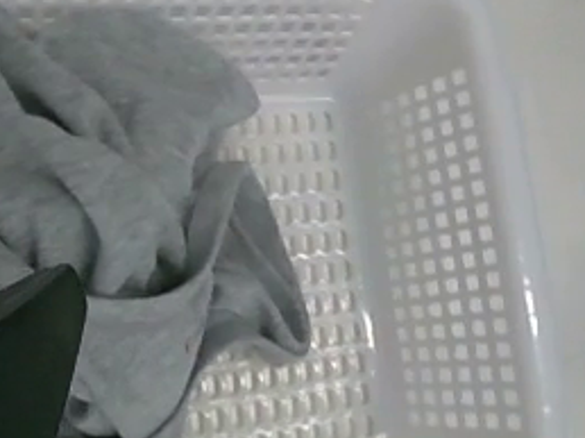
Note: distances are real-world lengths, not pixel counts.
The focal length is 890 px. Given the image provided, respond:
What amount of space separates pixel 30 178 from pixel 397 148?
0.650ft

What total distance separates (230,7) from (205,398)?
184mm

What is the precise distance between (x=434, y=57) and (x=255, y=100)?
86 mm

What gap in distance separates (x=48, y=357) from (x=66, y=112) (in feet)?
0.642

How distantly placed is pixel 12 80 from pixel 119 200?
0.063 m

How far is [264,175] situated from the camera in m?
0.458

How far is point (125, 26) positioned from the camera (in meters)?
0.366

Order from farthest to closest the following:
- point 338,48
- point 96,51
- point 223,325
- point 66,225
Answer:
1. point 338,48
2. point 223,325
3. point 96,51
4. point 66,225

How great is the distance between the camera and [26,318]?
12.6 cm

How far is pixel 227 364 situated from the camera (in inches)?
17.23

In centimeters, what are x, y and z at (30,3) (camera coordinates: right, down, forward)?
(-10.2, -8.4, 35.1)

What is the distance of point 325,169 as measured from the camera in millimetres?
468

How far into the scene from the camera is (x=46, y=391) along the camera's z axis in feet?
0.443

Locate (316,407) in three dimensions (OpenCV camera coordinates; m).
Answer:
(0.012, 0.093, 0.447)

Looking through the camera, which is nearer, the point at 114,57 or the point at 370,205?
the point at 114,57

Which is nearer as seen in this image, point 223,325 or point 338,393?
point 223,325

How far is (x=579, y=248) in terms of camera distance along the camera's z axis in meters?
0.511

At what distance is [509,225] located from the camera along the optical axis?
38.3 centimetres

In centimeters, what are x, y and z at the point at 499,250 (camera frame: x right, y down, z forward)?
(9.1, 1.4, 38.6)

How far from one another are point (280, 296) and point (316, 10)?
0.446ft

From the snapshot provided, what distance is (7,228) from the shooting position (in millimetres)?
303

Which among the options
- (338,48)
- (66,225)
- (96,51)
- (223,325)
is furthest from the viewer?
(338,48)
